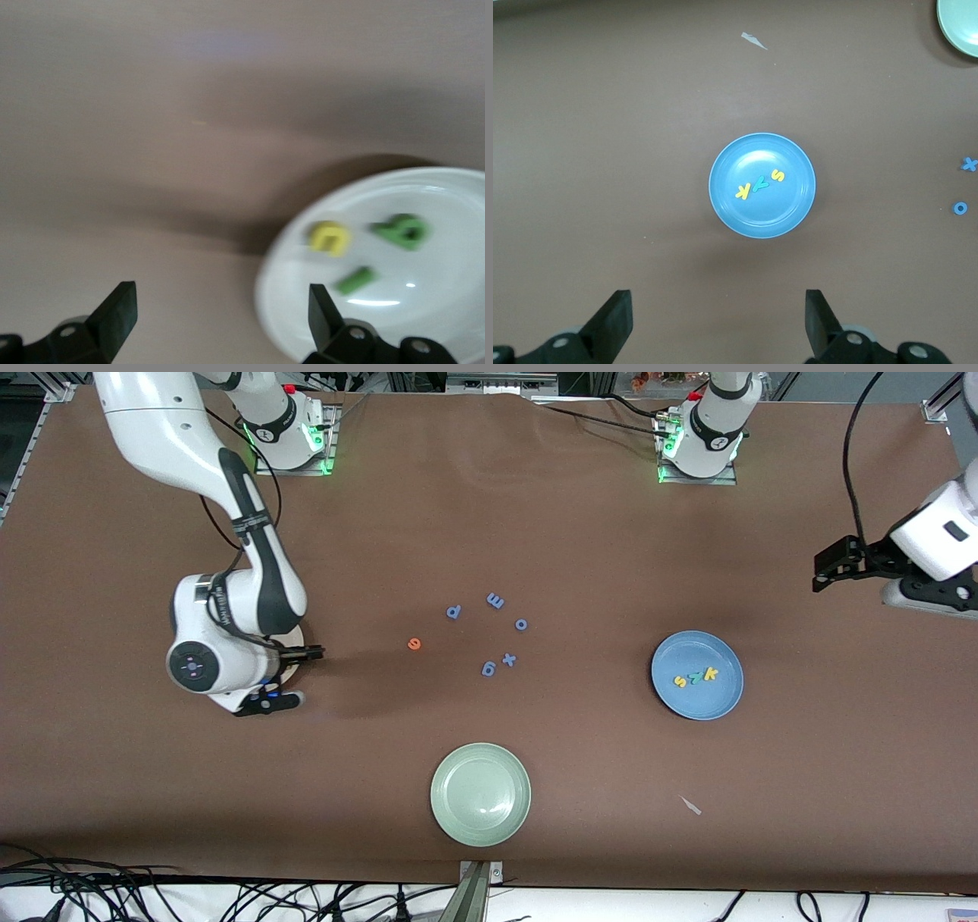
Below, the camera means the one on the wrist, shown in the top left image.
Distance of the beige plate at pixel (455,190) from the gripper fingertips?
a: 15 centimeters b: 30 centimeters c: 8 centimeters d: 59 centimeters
a
